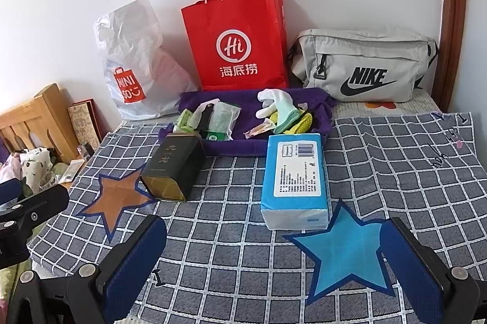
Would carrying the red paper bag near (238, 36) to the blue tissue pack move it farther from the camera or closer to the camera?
closer
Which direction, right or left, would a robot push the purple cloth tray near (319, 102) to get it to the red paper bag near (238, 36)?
left
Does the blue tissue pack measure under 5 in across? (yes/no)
yes
